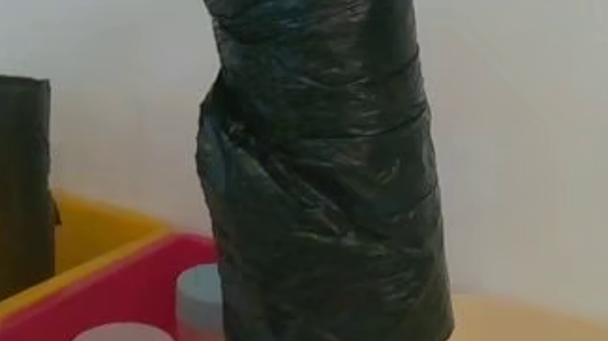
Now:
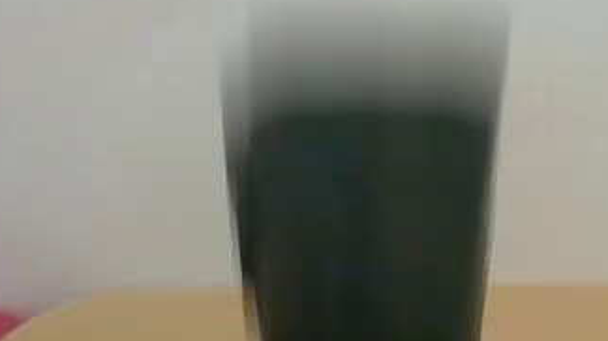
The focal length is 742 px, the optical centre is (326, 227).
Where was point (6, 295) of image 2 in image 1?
hidden
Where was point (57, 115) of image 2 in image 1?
[505, 151]
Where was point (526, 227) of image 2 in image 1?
out of view
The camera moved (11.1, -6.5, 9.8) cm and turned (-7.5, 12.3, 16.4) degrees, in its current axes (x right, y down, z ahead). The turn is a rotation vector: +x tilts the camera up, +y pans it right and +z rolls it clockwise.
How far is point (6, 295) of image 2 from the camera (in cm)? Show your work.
Same point in image 1: hidden, so can't triangulate
Depth by eye ≈ 39.3 cm
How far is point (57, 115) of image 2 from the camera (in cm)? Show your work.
Same point in image 1: (505, 151)
Lens distortion: small
Corrected for the turn = (505, 151) rotated by (7.5, -12.3, -16.4) degrees = (304, 30)
Disparity in x = 304 - 57 = 247 px
Pixels from centre = 304 - 326 = -22 px
Depth = (focal length × move right - pixels from centre × move ahead) / disparity = (742 × 11.1 - (-22) × 9.8) / 247 = (8236.2 - (-215.6)) / 247 = 8451.8 / 247 = 34.2 cm
